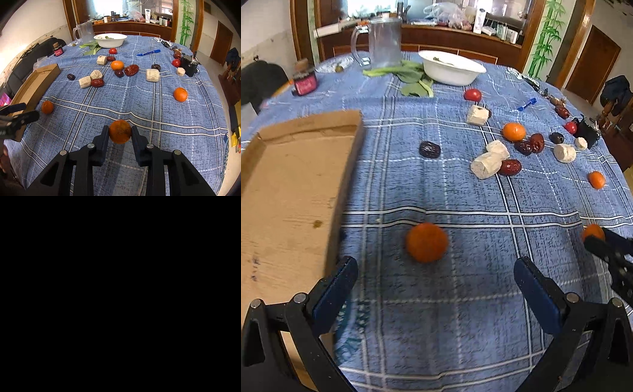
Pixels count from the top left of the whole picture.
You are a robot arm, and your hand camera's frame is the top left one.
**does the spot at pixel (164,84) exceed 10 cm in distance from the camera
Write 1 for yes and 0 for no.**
1

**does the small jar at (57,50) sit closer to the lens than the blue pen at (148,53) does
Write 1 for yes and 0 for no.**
0

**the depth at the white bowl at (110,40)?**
30.9 cm

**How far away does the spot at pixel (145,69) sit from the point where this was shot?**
24.9 cm

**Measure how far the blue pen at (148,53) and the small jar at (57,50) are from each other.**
50.7 cm

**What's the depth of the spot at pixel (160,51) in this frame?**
32.4 cm

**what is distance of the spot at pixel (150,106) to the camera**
17.7 cm

